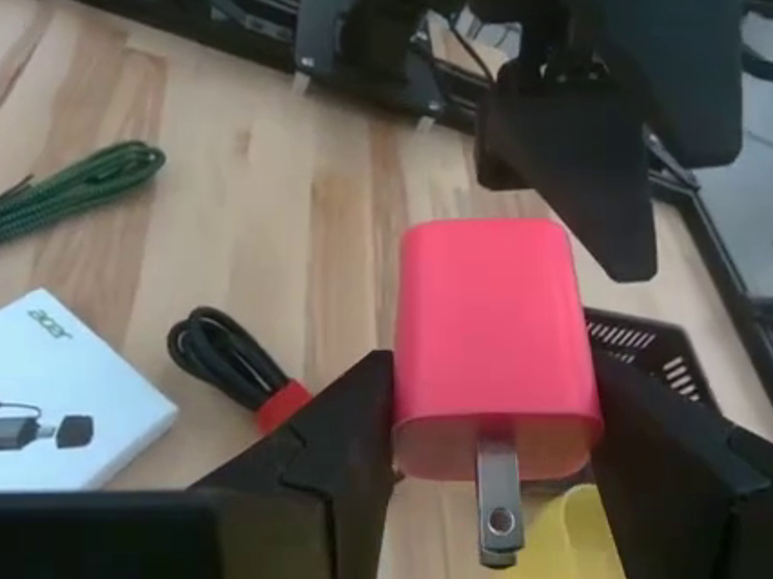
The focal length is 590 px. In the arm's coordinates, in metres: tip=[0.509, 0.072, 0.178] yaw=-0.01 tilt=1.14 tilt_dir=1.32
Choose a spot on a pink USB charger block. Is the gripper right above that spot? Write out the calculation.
Pink USB charger block: at (496, 351)
Spot straight below the gripper: (490, 371)
Offset right in the image ≈ -0.009 m
Offset up in the image ≈ -0.007 m, after correcting for the viewing angle (in raw pixels, the point is above the landing spot)
Image right, in the arm's axes = (cos(yaw), sin(yaw)) = (cos(-0.01), sin(-0.01)) = (1.000, -0.010)
Image up, in the arm's axes = (-sin(yaw), cos(yaw)) = (0.010, 1.000)
Move = offset right × image right + offset up × image up = -0.009 × (1.000, -0.010) + (-0.007) × (0.010, 1.000) = (-0.009, -0.007) m
New position = tip + move = (0.509, 0.072) + (-0.009, -0.007) = (0.500, 0.065) m
Length of the move = √((-0.009)² + (-0.007)²) = 0.011 m
Lined up (within 0.02 m)? 0.011 < 0.02, so yes
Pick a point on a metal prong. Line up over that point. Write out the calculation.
Metal prong: at (496, 503)
Spot straight below the gripper: (490, 371)
Offset right in the image ≈ -0.005 m
Offset up in the image ≈ -0.027 m
Image right, in the arm's axes = (cos(yaw), sin(yaw)) = (cos(-0.01), sin(-0.01)) = (1.000, -0.010)
Image up, in the arm's axes = (-sin(yaw), cos(yaw)) = (0.010, 1.000)
Move = offset right × image right + offset up × image up = -0.005 × (1.000, -0.010) + (-0.027) × (0.010, 1.000) = (-0.005, -0.027) m
New position = tip + move = (0.509, 0.072) + (-0.005, -0.027) = (0.504, 0.045) m
Length of the move = √((-0.005)² + (-0.027)²) = 0.027 m
Already lined up (within 0.02 m)? 0.027 ≥ 0.02, so no
